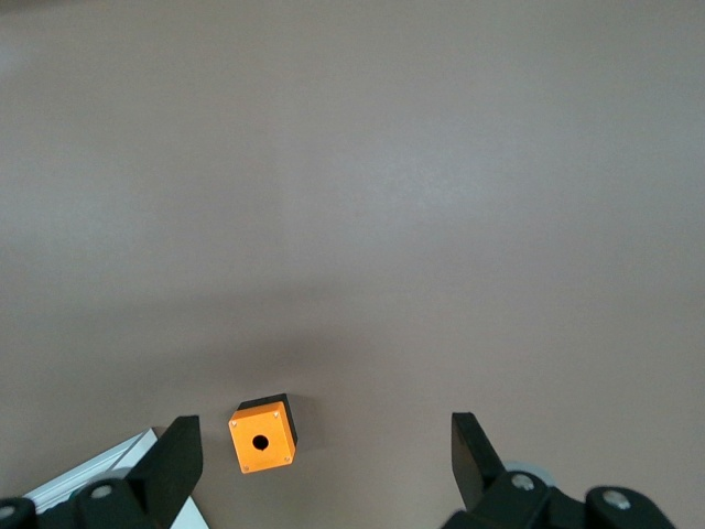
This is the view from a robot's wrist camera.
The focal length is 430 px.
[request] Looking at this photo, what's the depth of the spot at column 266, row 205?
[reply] 607 millimeters
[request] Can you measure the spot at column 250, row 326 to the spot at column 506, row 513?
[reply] 560 millimeters
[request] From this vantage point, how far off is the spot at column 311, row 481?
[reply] 643 millimeters
